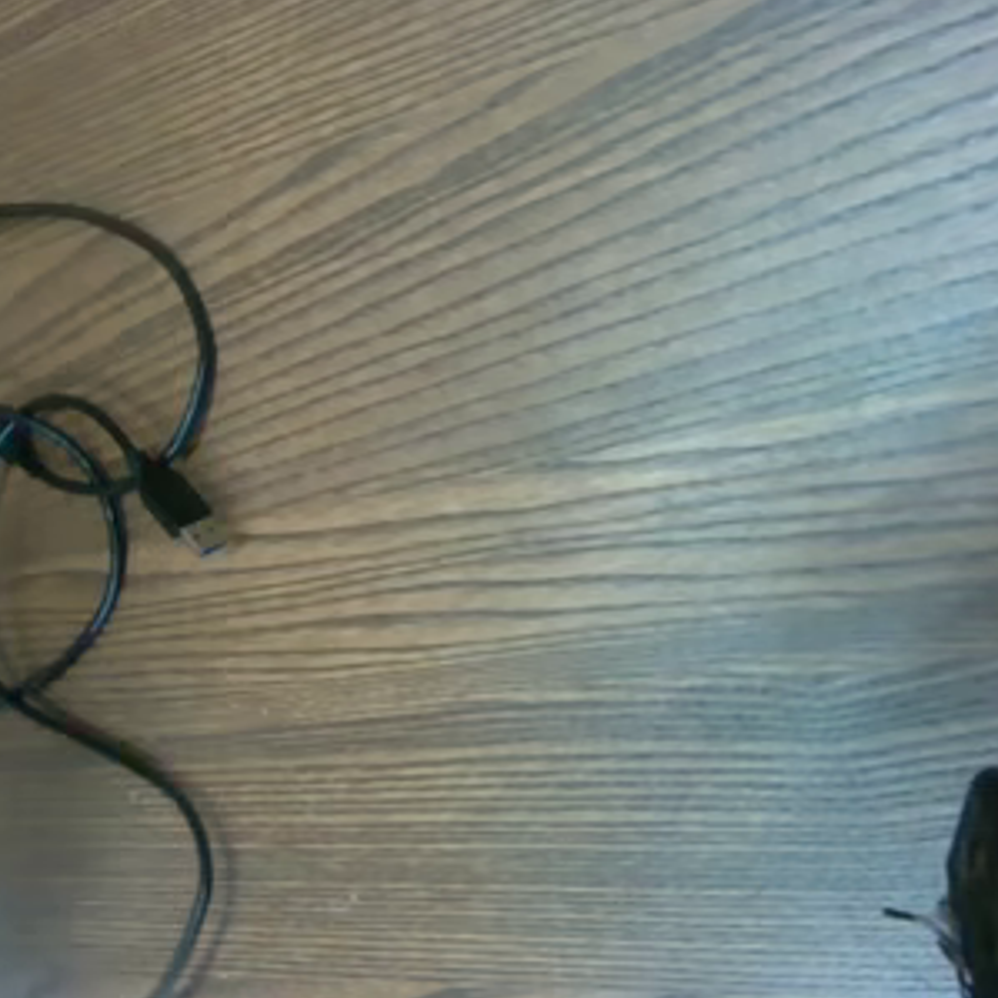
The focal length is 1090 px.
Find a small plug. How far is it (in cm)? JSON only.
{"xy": [168, 495], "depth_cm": 39.7}
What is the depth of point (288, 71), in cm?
37.7
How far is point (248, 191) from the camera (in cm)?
38.6
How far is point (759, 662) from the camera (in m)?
0.314
